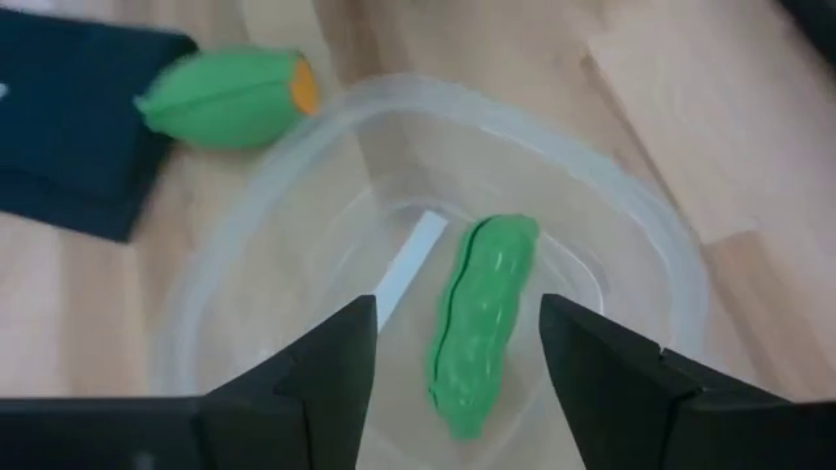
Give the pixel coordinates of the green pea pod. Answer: <482, 317>
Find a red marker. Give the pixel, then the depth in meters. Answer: No red marker in view, so I can't say.
